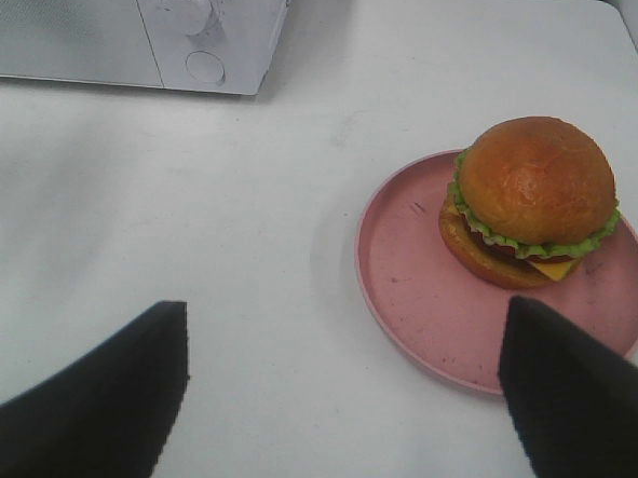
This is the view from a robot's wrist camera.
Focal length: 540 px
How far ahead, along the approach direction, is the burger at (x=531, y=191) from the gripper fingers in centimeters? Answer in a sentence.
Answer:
The burger at (x=531, y=191) is 22 centimetres ahead.
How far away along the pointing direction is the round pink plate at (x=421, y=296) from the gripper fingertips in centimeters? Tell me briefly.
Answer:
24 centimetres more.
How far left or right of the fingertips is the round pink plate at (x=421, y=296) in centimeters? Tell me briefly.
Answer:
From here, 6 centimetres to the right.
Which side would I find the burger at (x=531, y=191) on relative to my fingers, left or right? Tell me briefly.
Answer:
Confirmed: right.
